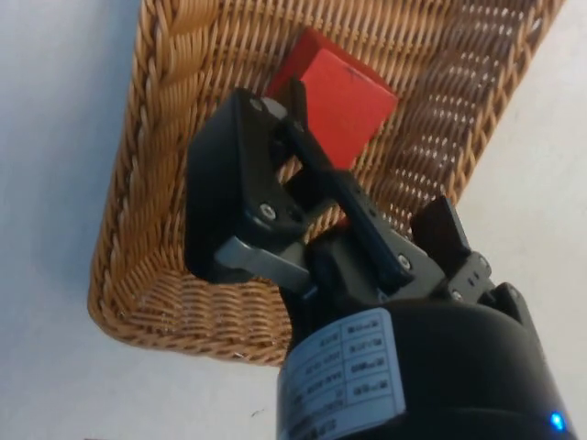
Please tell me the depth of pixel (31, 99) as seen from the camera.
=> 0.321m.
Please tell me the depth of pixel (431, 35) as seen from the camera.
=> 0.322m.
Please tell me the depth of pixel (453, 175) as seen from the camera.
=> 0.311m.
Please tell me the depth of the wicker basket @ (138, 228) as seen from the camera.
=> 0.323m.
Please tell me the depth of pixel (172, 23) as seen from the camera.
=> 0.261m.
